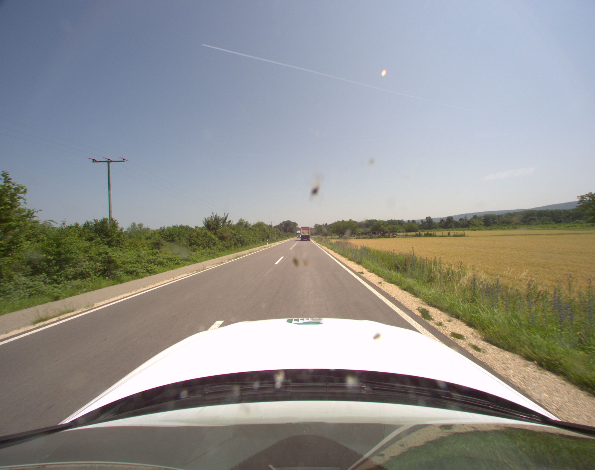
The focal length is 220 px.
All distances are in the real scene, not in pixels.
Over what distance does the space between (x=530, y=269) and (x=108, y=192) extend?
3800 centimetres

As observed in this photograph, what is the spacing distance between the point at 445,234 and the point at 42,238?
2872 inches

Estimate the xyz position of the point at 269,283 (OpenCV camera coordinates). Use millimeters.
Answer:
(-1012, 1569, 7099)

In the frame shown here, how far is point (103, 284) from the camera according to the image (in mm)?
9287

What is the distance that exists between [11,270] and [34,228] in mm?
1420

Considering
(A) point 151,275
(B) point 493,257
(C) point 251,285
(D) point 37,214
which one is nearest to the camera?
(C) point 251,285

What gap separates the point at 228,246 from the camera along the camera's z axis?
89.6 feet

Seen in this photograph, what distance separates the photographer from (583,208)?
228ft

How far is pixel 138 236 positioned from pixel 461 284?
3356 cm

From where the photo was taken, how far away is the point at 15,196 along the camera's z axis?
23.2 ft

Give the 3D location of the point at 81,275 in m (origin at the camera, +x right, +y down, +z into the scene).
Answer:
(-9.25, 1.75, 9.34)

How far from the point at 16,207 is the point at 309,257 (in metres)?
12.9

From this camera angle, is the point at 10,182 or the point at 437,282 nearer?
the point at 437,282

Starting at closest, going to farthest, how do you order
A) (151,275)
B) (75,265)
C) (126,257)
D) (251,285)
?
(251,285) → (75,265) → (126,257) → (151,275)

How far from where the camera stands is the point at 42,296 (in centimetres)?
727

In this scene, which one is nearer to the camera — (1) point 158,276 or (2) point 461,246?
(1) point 158,276

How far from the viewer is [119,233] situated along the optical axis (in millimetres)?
25431

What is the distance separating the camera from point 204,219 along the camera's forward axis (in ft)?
128

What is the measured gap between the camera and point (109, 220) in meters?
25.0

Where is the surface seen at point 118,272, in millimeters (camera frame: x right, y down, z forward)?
(-8587, 1772, 10449)

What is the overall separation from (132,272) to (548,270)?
19838 mm

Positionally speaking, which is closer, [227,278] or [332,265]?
[227,278]

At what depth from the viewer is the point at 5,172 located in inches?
291
